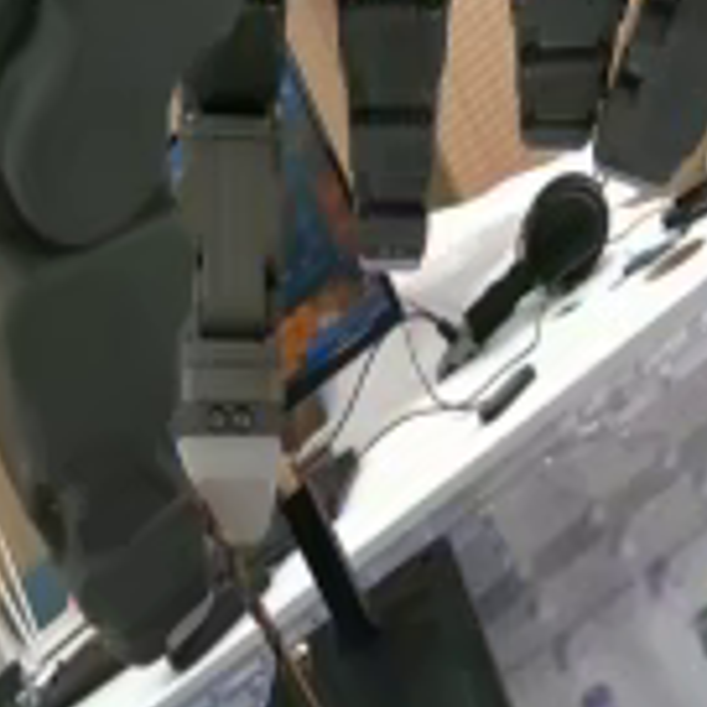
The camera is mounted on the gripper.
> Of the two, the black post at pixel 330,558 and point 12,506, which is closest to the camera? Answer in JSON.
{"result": "black post at pixel 330,558"}
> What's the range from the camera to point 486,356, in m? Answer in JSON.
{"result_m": 0.883}
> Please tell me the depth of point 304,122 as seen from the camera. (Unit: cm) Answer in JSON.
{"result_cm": 93.7}
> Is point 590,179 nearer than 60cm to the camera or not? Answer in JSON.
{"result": false}
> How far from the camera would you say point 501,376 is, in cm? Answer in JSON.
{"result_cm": 73.9}
